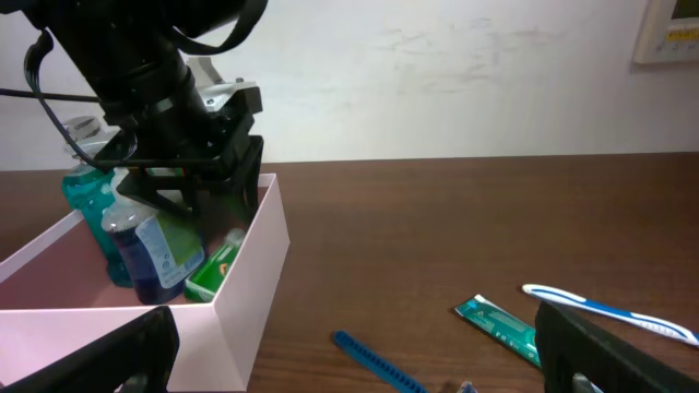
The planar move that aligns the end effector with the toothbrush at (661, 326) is 24.6 cm to the right and 13.7 cm down.
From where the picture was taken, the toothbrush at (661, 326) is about 27.6 cm away.
